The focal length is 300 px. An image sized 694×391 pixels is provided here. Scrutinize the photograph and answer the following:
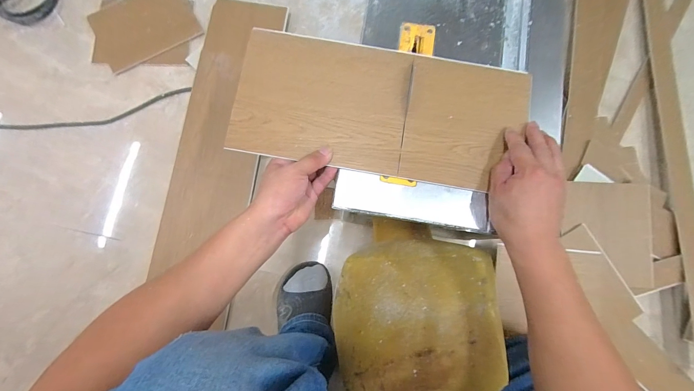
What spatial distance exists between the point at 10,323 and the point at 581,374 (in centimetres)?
102.6

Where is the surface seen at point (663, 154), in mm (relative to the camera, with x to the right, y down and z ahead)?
(766, -99, 717)

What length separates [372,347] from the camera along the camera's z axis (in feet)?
1.346

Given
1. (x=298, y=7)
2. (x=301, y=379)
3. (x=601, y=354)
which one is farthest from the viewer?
(x=298, y=7)

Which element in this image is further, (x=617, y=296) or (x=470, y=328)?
(x=617, y=296)

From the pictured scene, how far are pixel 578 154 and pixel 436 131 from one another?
0.486m

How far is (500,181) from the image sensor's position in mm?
370

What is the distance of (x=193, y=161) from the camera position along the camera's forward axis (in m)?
0.679

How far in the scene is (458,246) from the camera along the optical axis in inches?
18.74

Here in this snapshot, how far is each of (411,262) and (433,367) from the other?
139 mm

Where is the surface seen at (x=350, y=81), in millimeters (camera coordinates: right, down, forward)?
(5, -161, 422)

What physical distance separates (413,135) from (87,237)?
74.2 centimetres

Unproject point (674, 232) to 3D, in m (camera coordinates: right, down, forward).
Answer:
(0.727, 0.081, 0.657)

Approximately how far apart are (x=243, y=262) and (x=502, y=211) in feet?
1.022

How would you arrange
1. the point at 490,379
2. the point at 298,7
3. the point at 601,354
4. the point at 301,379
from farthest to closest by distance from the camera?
the point at 298,7 → the point at 490,379 → the point at 601,354 → the point at 301,379

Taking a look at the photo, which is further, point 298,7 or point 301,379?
point 298,7

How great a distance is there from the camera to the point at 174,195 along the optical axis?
2.216 feet

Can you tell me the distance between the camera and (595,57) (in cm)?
73.0

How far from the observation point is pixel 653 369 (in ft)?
2.090

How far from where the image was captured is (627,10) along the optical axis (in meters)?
0.793

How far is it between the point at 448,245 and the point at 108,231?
0.731m

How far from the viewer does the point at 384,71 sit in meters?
0.423

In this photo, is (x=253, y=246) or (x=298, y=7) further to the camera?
(x=298, y=7)
